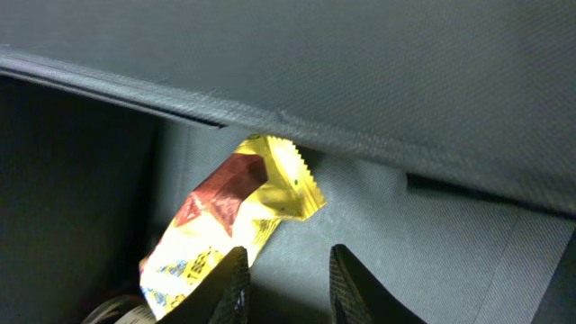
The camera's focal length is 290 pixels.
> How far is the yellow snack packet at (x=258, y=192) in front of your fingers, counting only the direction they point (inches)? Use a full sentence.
The fingertips would come level with the yellow snack packet at (x=258, y=192) after a forward move of 1.0 inches.
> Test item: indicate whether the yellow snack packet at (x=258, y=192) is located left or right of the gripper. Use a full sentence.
Horizontally, the yellow snack packet at (x=258, y=192) is offset from the gripper to the left.
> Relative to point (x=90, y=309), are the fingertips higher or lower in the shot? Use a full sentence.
In the shot, the fingertips appear higher than point (x=90, y=309).
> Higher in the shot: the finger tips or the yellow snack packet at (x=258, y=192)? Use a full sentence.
In the shot, the yellow snack packet at (x=258, y=192) appears higher than the finger tips.
